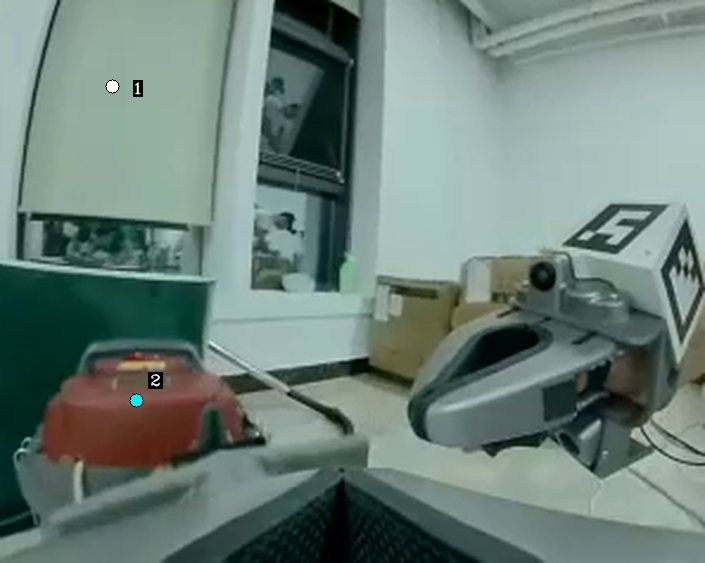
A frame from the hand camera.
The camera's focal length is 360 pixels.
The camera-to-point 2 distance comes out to 10.6 inches.
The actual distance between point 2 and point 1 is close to 57.5 inches.
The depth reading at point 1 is 45.4 inches.
